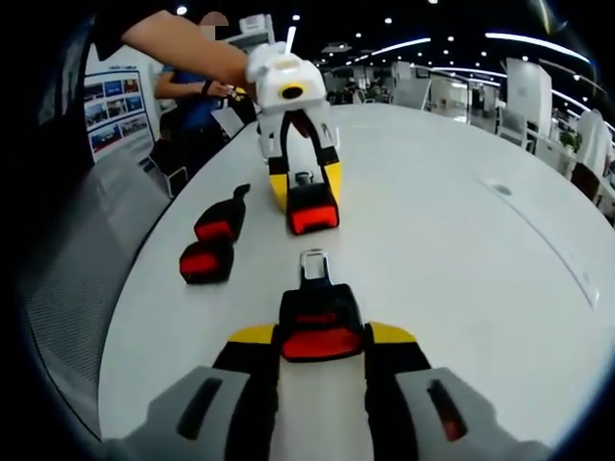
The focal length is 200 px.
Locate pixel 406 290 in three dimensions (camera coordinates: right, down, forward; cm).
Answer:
(7.2, 4.4, 14.3)

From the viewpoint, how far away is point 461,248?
0.163 metres

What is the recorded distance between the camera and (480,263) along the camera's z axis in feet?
0.471

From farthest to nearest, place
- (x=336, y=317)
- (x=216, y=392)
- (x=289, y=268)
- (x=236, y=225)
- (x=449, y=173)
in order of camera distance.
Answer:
(x=449, y=173)
(x=236, y=225)
(x=289, y=268)
(x=336, y=317)
(x=216, y=392)

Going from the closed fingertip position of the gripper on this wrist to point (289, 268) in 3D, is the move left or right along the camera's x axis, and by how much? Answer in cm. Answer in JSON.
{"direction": "left", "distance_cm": 2.7}

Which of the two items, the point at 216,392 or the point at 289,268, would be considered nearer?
the point at 216,392

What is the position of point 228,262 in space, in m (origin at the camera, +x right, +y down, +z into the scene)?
(-0.080, 0.026, 0.174)

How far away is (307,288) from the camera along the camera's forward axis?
13.3 centimetres

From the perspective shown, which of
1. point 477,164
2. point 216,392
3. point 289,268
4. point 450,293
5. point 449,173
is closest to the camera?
point 216,392

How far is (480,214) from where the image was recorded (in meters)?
0.195

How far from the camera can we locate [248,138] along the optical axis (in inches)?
28.84

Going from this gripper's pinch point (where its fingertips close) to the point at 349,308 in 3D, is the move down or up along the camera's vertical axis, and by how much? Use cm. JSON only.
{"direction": "up", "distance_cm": 1.8}

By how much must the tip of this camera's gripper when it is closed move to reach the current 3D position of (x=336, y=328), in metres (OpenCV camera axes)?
(0.008, -0.011, -0.025)

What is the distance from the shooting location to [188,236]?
244 millimetres

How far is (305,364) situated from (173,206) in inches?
15.53

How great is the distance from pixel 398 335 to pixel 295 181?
0.899 ft

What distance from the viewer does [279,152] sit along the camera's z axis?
22.0 centimetres

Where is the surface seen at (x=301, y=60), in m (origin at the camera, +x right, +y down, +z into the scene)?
(-0.014, -0.180, 0.152)

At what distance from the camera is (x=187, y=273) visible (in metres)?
0.159

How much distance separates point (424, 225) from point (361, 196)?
91mm

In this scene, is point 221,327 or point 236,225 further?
point 236,225

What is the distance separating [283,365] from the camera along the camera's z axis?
11.2 cm

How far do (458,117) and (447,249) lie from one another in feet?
19.977

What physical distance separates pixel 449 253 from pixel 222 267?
0.209 m

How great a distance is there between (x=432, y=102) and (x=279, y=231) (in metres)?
6.151

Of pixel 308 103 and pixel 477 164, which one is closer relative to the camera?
pixel 308 103

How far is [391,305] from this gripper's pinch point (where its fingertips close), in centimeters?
5.4
